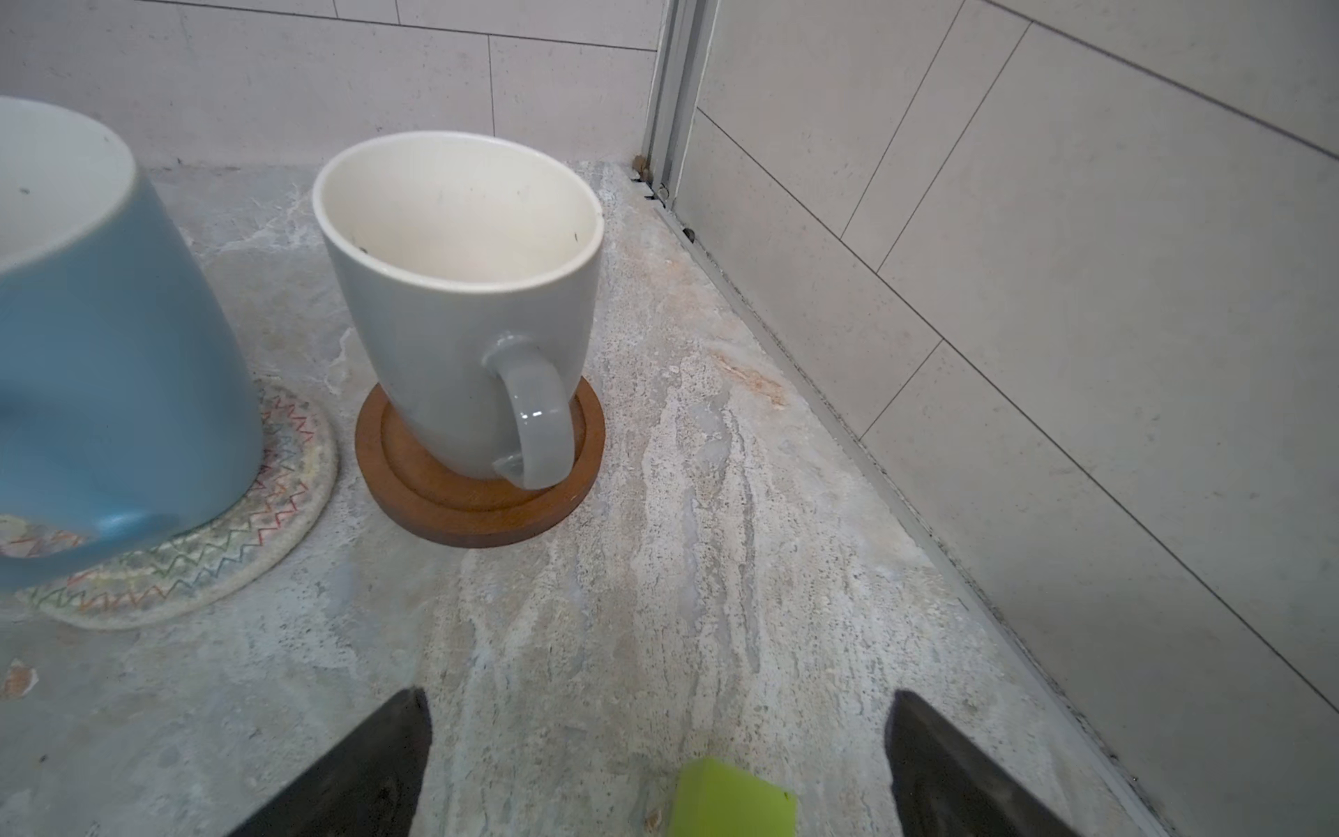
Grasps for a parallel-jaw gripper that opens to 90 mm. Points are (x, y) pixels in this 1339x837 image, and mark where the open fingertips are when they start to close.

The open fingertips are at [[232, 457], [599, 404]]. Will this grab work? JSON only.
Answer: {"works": false, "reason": "off_balance"}

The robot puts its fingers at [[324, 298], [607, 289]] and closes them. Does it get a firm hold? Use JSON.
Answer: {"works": true}

